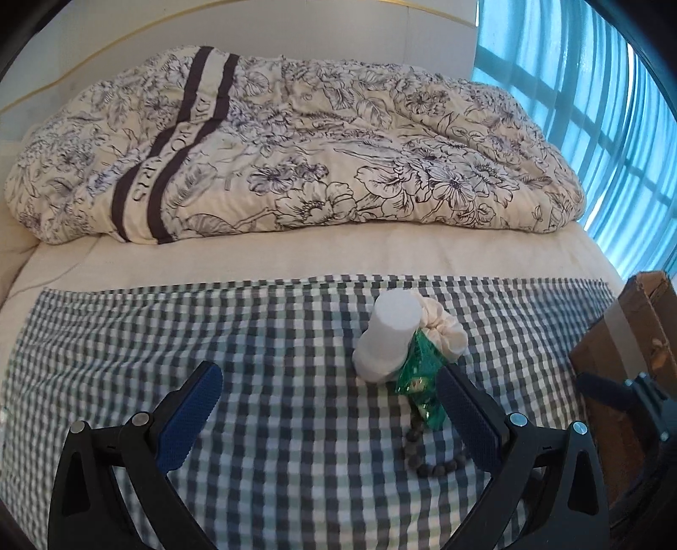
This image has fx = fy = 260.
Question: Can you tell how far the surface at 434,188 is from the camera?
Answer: 0.340 m

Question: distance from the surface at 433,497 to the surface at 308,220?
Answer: 0.355 m

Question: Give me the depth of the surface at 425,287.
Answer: 0.291 m

